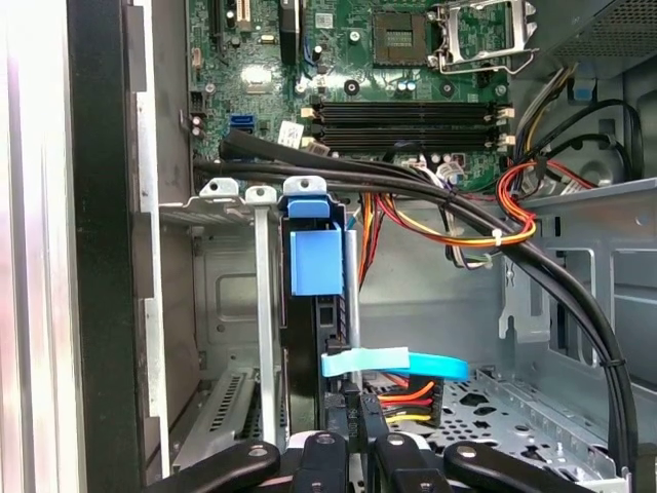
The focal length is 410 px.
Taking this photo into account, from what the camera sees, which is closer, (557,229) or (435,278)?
(557,229)

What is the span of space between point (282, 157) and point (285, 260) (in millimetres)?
90

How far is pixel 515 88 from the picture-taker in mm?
329

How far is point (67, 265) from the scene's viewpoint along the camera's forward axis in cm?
30.6

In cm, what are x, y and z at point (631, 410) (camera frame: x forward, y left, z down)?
(19.4, -14.6, 7.7)

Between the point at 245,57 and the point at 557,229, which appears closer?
the point at 557,229

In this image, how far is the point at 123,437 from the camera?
143 millimetres

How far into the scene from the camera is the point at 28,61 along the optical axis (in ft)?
0.994

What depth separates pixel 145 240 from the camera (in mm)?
150

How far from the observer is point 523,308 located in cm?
27.8

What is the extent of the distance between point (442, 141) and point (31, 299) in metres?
0.334

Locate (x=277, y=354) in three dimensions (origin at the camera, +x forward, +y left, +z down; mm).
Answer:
(170, 21, 43)

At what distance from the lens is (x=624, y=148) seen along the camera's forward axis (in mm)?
329

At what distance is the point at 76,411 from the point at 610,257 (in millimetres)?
379

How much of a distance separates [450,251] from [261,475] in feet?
0.669

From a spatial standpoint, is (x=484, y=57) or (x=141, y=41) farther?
(x=484, y=57)

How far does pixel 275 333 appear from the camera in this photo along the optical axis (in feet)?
0.563
